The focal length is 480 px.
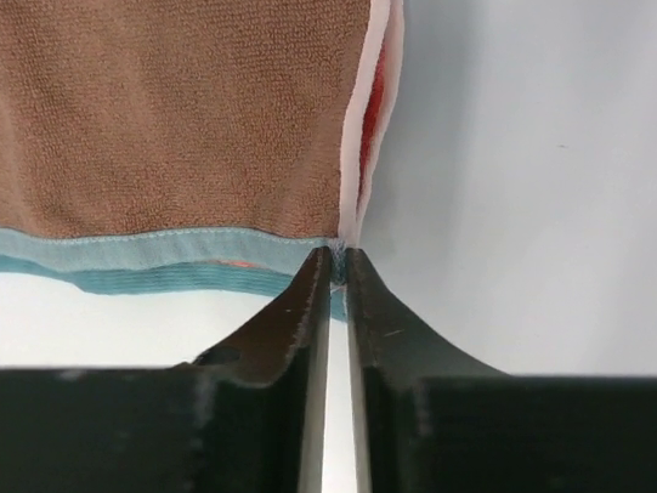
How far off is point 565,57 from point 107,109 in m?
0.154

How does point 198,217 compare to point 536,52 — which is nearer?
point 536,52

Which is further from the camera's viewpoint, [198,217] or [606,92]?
[198,217]

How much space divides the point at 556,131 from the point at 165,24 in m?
0.128

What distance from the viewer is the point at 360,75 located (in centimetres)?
14.5

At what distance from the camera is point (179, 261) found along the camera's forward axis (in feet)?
0.640

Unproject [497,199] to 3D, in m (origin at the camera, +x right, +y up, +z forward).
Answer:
(0.056, 0.017, 0.160)

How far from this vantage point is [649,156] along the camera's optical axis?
143 mm

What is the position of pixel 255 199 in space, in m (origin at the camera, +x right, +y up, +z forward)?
(-0.027, 0.018, 0.173)

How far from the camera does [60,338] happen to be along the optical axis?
0.783 ft

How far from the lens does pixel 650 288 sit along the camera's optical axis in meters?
0.157

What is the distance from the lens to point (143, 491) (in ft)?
0.099

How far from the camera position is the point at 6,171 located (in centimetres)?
19.5

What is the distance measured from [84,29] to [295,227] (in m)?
0.097

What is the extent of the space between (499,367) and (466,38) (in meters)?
0.119

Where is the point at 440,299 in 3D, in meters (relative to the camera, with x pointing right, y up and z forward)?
(0.041, -0.019, 0.178)

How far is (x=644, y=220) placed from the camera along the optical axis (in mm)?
150

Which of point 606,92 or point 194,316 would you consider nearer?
point 606,92

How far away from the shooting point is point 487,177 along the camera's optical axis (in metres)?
0.158

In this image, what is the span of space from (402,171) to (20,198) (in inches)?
6.18

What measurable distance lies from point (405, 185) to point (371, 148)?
22mm
